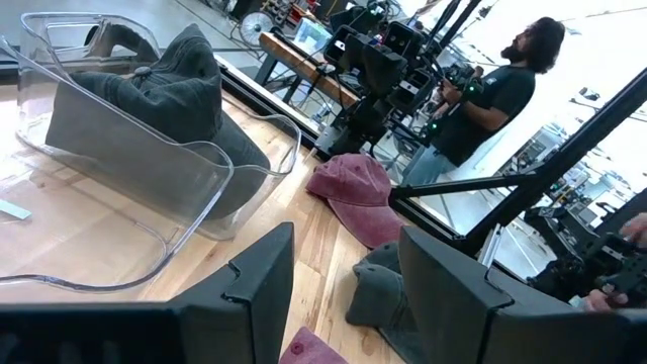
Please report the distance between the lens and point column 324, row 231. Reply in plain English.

The camera is separated from point column 324, row 231 by 48.9 cm.

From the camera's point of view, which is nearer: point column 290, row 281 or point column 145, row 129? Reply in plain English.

Out of point column 290, row 281 and point column 145, row 129, closest to the camera is point column 290, row 281.

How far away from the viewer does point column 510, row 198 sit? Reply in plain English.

Relative to the camera, point column 510, row 198 sits at a depth of 70.8 cm.

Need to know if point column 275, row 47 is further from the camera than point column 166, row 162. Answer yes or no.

yes

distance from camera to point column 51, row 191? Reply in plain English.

The image puts point column 51, row 191 at a depth of 27.6 cm.

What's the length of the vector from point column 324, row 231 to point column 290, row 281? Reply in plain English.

Point column 290, row 281 lies at a distance from point column 324, row 231 of about 39.3 cm.

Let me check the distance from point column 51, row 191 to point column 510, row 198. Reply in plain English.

The distance separating point column 51, row 191 and point column 510, row 198 is roughly 76.8 cm.

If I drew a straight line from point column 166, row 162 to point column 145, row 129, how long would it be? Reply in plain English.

The distance separating point column 166, row 162 and point column 145, row 129 is roughly 3.4 cm.

